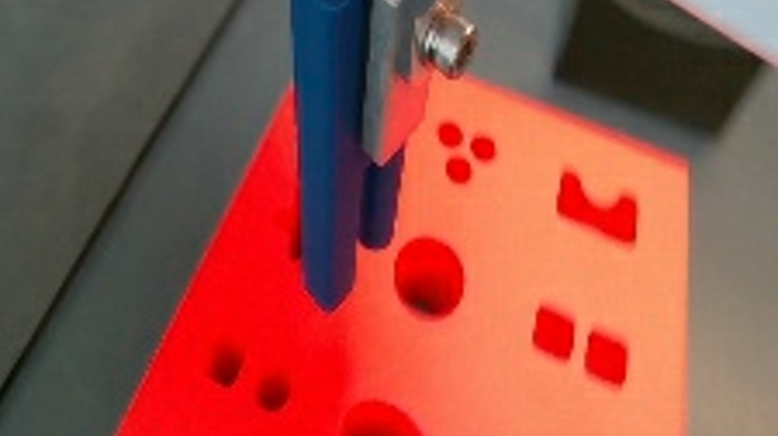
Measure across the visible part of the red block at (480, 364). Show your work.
Physical span ≈ 24.5 cm
Edge pixels: (158, 359), (684, 368)
Apparent span = √((684 − 158)² + (368 − 359)²) = 526 px
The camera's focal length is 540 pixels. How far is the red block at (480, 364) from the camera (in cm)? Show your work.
Depth = focal length × physical span / apparent span = 540 × 24.5 / 526 = 25.2 cm
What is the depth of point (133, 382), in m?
0.30
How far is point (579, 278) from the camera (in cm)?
27.2
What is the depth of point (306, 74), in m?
0.13
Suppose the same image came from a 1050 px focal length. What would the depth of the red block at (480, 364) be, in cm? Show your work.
Depth = focal length × physical span / apparent span = 1050 × 24.5 / 526 = 48.9 cm
